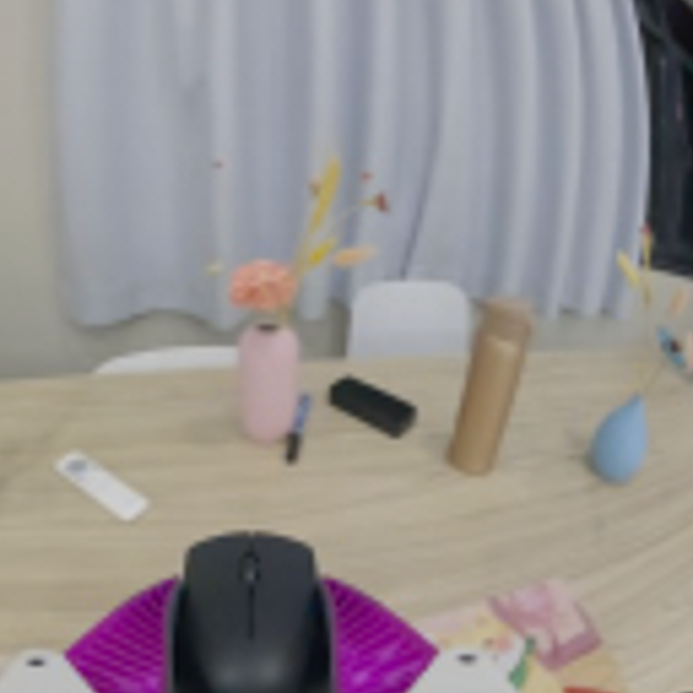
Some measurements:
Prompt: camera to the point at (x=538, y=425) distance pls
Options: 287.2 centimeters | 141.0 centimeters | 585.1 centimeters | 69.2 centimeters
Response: 69.2 centimeters

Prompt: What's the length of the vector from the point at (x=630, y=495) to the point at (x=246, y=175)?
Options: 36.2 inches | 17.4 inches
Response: 36.2 inches

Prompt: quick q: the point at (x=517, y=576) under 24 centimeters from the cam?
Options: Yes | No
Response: No

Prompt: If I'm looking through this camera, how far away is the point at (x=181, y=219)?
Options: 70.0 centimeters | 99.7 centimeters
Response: 99.7 centimeters

